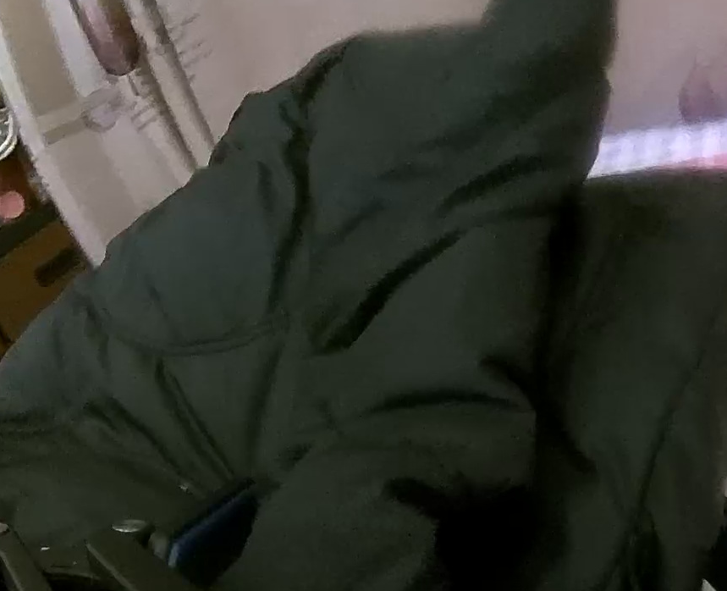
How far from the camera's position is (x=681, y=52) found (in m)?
0.439

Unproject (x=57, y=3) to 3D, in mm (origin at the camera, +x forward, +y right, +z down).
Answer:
(929, -553, -507)

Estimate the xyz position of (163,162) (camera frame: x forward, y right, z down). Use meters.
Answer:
(0.845, -0.284, -0.186)

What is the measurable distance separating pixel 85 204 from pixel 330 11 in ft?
1.982

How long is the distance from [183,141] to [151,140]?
5.9cm

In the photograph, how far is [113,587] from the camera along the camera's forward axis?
0.251 feet

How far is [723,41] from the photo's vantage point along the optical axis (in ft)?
1.351

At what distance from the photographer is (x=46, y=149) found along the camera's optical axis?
0.989 m

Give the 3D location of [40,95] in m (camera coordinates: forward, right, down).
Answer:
(0.979, -0.586, -0.356)

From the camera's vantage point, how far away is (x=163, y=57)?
0.750 metres

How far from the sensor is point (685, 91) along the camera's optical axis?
0.452 m

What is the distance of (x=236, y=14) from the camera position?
0.688m

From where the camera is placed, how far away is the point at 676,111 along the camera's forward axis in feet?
1.528

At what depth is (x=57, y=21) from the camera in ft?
3.096
